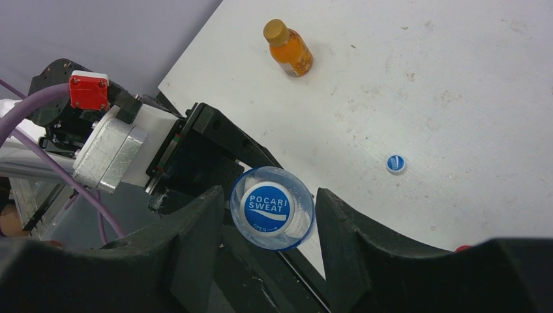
<question>What length does the small orange bottle at <291, 53> have (mm)?</question>
<answer>It's about 122 mm long.</answer>
<question>Which is the far one, the blue-and-white round plastic screw cap at <396, 164> or the blue-labelled bottle at <271, 205>?</question>
<answer>I think the blue-and-white round plastic screw cap.</answer>
<question>For the log: distance between the blue-and-white round plastic screw cap at <396, 164> and the orange-gold cap at <275, 30> (mm)?</question>
<answer>It's about 298 mm.</answer>
<question>Let's figure out how wide the orange-gold cap at <275, 30> is. [mm]</question>
<answer>39 mm wide.</answer>
<question>Ignore everything else; how wide is the small orange bottle at <291, 53> (mm)?</question>
<answer>I'd estimate 60 mm.</answer>
<question>In the actual world, the small orange bottle at <291, 53> is how far from the blue-labelled bottle at <271, 205> (mm)?</question>
<answer>Best guess: 390 mm.</answer>
